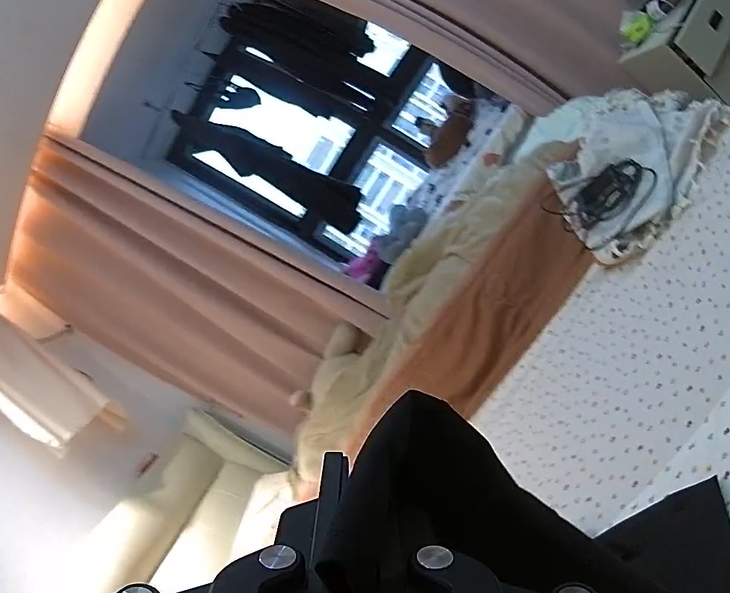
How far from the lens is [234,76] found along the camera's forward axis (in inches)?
83.89

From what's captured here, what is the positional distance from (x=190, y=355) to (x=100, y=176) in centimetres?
91.4

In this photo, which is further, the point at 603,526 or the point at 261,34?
the point at 261,34

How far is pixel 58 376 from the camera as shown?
172.3cm

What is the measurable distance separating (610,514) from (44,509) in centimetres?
182.6

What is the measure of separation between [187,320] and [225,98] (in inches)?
45.66

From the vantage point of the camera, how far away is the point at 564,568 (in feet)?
0.374

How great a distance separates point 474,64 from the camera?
1408 mm

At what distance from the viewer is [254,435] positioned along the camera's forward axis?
2121 mm

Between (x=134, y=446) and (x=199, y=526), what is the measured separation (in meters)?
0.528

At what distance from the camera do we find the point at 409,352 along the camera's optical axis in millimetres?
1073

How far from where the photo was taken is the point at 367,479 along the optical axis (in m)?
0.094

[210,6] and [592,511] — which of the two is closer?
[592,511]

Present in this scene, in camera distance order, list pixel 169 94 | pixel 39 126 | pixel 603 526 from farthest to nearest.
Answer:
1. pixel 169 94
2. pixel 39 126
3. pixel 603 526

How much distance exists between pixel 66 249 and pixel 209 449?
46.52 inches

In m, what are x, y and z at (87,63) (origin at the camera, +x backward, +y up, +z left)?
(-1.637, 1.078, 1.208)

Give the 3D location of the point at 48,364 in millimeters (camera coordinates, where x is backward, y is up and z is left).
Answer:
(-1721, -265, 1400)

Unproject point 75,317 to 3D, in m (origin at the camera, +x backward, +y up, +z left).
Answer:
(-2.056, -0.071, 1.464)

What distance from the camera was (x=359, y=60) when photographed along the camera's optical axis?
194.7cm

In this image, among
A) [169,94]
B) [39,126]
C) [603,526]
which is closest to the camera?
[603,526]

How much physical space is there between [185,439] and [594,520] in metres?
1.917

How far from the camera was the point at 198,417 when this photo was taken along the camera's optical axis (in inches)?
81.78

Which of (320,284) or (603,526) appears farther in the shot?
(320,284)
